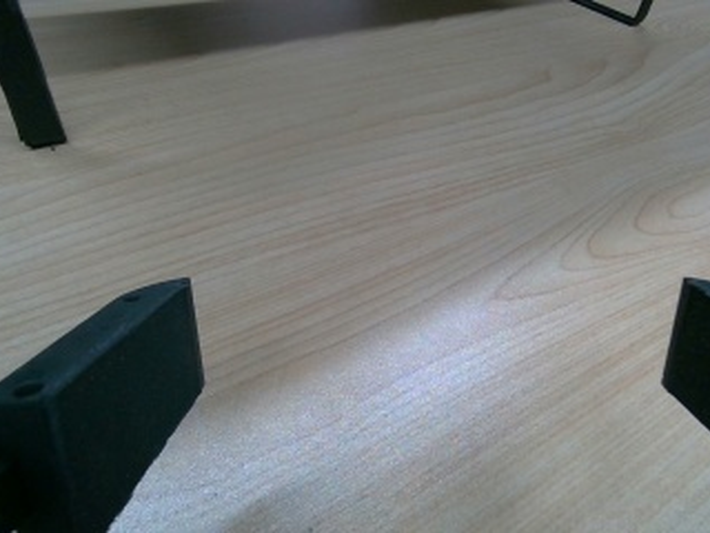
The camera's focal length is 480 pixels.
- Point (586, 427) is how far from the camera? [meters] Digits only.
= 0.107
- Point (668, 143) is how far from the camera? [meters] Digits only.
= 0.200
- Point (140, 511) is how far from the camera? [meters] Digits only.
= 0.092
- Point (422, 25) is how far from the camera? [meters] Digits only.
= 0.283
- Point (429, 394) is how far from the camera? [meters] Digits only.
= 0.112
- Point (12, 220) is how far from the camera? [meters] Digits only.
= 0.147
